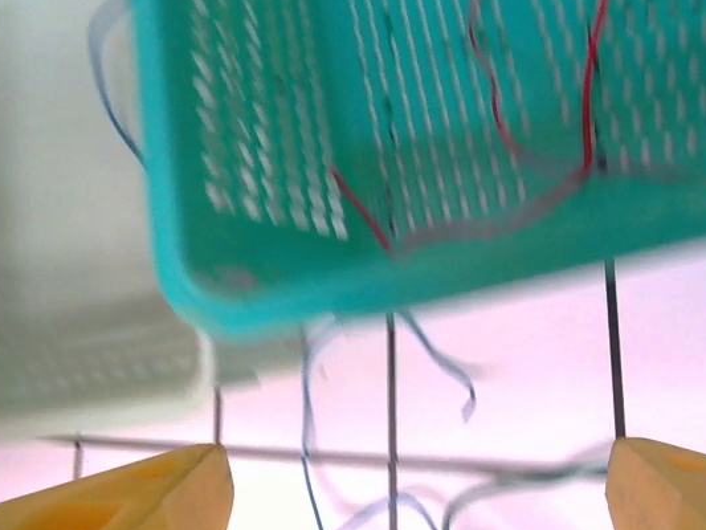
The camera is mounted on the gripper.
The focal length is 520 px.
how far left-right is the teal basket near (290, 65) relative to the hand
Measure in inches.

left by 2.3 inches

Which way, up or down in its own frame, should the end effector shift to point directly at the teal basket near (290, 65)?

up

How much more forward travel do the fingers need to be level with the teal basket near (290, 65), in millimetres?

197 millimetres

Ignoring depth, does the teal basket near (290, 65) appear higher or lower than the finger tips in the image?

higher

